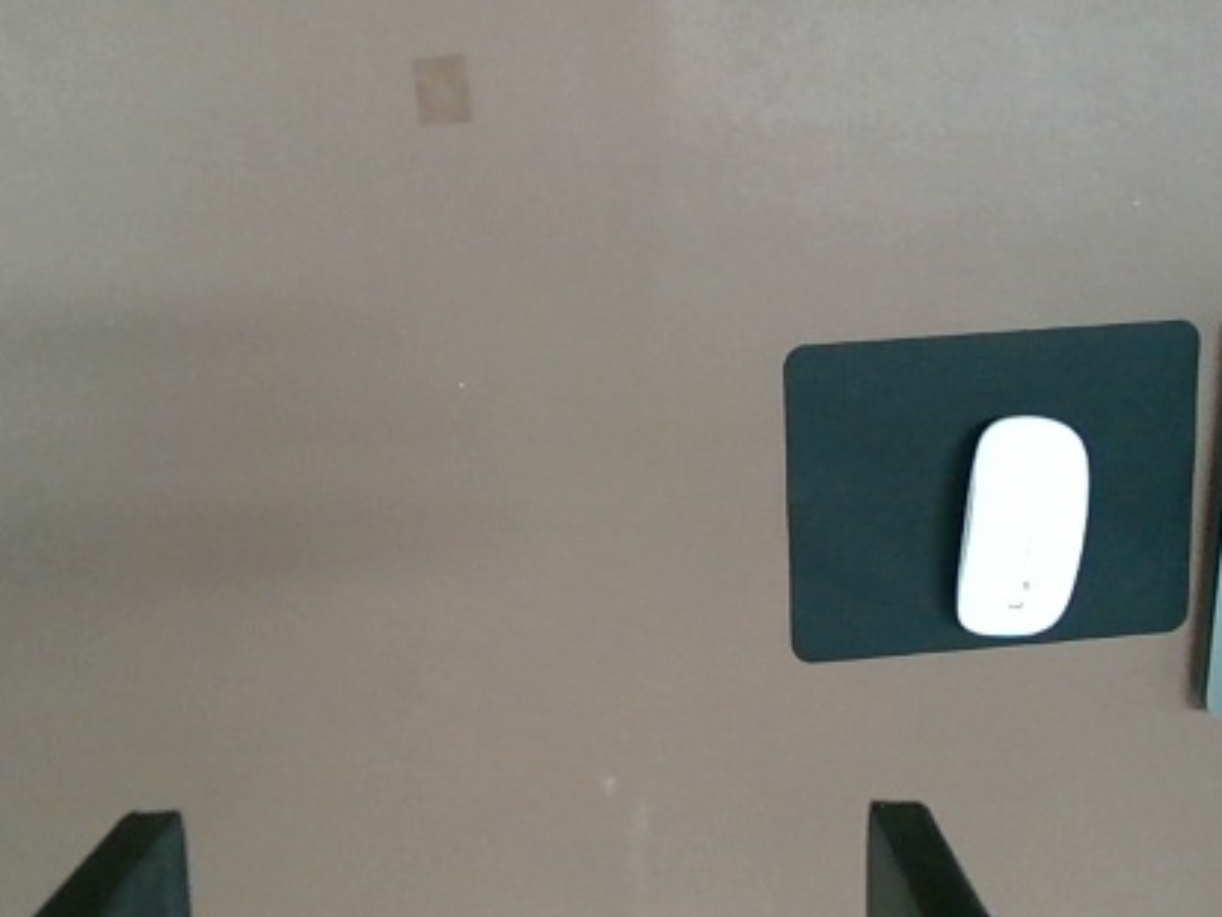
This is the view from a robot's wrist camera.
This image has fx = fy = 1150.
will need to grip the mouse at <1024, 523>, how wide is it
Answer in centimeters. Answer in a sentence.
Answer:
A grasp on the mouse at <1024, 523> requires a jaw opening of about 6.0 cm.
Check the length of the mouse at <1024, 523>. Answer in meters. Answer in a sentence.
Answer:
Tip to tip, the mouse at <1024, 523> measures about 0.111 m.
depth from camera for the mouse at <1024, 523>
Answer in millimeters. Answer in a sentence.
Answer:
Measured from the camera, the mouse at <1024, 523> is 557 mm away.
